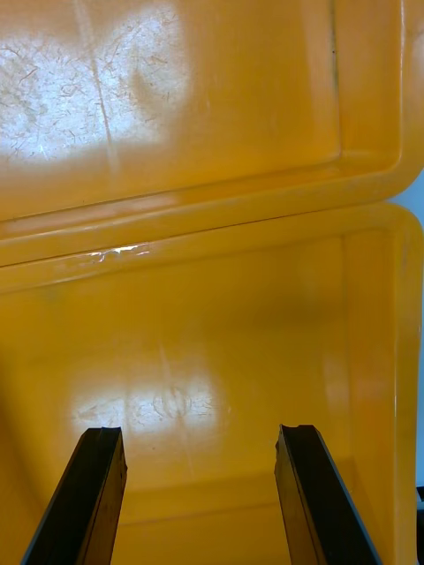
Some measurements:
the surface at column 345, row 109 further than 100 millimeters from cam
Yep.
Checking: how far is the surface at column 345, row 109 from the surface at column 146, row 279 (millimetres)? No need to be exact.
Approx. 177 millimeters.
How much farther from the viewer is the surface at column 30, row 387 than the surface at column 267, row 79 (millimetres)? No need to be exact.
Approx. 68 millimeters.
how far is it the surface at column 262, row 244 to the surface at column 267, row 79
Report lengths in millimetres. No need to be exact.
Approx. 114 millimeters.
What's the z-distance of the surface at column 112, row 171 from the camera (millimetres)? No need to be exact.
Approx. 237 millimeters.
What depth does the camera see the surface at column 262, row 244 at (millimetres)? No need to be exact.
Approx. 187 millimeters.
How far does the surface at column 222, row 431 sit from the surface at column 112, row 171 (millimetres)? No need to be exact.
Approx. 233 millimeters.
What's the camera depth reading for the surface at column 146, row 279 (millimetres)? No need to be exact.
Approx. 261 millimeters.
